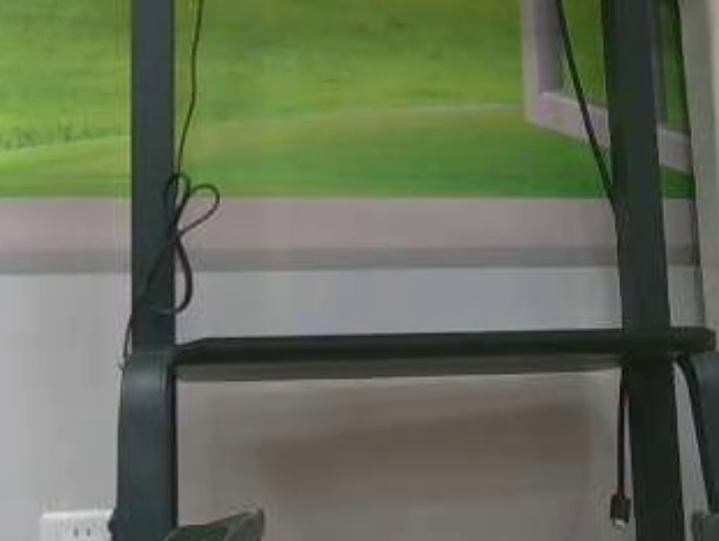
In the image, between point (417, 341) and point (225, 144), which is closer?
point (417, 341)

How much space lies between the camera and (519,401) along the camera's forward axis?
1.034 meters

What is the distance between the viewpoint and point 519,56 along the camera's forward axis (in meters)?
1.104

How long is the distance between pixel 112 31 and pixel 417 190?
0.385m

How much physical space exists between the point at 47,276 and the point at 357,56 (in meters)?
0.427

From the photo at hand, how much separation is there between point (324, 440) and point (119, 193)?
13.94 inches

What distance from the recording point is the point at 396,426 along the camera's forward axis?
1.013 metres

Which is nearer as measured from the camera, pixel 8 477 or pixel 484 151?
pixel 8 477

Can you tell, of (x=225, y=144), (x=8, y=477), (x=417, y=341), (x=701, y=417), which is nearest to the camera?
(x=417, y=341)

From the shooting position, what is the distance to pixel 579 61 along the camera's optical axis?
1.106 m

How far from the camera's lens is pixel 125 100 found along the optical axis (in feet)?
3.414

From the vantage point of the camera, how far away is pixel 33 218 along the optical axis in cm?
100.8

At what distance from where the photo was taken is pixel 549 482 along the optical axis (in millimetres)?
1023

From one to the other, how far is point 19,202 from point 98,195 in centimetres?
8.1

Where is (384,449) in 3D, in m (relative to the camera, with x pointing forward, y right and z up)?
(1.007, 0.029, -0.201)

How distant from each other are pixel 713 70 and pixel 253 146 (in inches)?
20.74

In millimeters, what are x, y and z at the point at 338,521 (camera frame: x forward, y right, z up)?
(989, -22, -277)

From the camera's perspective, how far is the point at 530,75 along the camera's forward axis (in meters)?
1.101

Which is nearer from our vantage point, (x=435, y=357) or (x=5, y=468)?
(x=435, y=357)

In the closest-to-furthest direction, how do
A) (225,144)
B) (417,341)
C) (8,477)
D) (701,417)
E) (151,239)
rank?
(417,341) < (701,417) < (151,239) < (8,477) < (225,144)

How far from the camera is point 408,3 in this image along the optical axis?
109.8 centimetres

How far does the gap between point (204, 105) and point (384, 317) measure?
1.032 ft

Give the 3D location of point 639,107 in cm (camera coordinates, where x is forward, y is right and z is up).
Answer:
(98.6, 30.9, 18.0)
